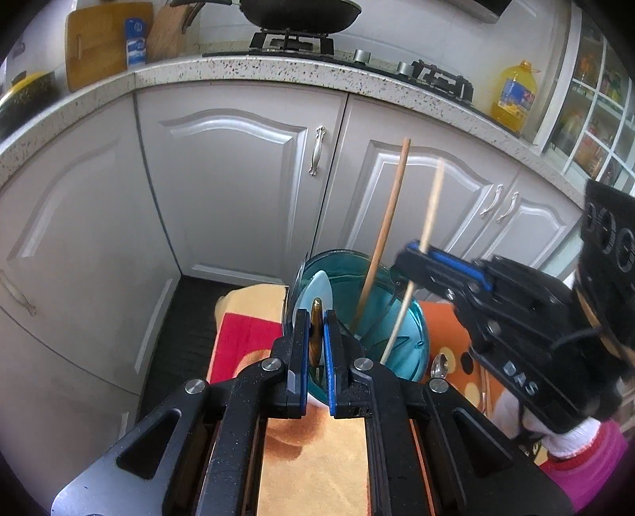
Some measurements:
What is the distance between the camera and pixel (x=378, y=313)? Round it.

Looks like 9 inches.

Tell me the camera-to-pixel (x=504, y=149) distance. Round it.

Depth: 14 inches.

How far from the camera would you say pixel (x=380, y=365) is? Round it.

The camera is 3 inches from pixel (x=380, y=365).

